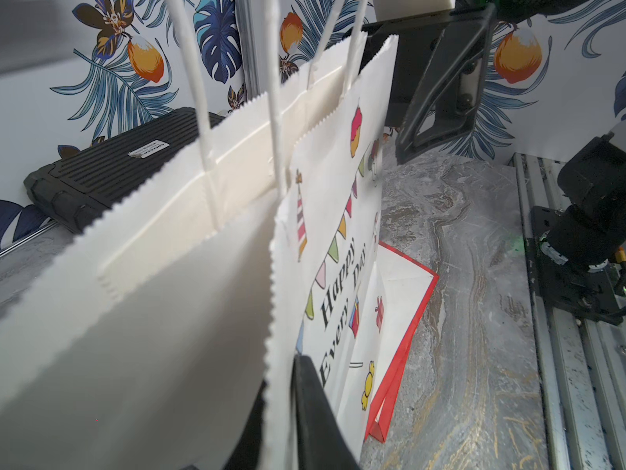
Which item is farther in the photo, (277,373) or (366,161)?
(366,161)

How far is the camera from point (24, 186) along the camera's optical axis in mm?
406

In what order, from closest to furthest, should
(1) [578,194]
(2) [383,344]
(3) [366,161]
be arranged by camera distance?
1. (3) [366,161]
2. (2) [383,344]
3. (1) [578,194]

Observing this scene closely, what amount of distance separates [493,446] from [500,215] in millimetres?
345

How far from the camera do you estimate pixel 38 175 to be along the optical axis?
1.286 ft

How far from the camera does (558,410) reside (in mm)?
279

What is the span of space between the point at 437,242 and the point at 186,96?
0.66 metres

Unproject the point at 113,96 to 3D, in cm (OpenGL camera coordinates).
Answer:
(-40.2, 26.0, -48.6)

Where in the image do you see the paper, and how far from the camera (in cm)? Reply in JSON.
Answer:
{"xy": [333, 252], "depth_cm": 12.7}

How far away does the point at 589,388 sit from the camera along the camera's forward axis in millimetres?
295

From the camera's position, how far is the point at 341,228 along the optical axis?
13.5 centimetres

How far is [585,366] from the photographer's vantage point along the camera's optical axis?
31.1 centimetres

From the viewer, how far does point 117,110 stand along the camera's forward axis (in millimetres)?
501

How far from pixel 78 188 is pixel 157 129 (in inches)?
8.24

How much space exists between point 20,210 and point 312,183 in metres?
0.60

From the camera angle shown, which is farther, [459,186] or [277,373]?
[459,186]

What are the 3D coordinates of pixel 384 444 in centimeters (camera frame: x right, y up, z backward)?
(6.2, -17.5, -25.0)

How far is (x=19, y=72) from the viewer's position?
35.7 centimetres
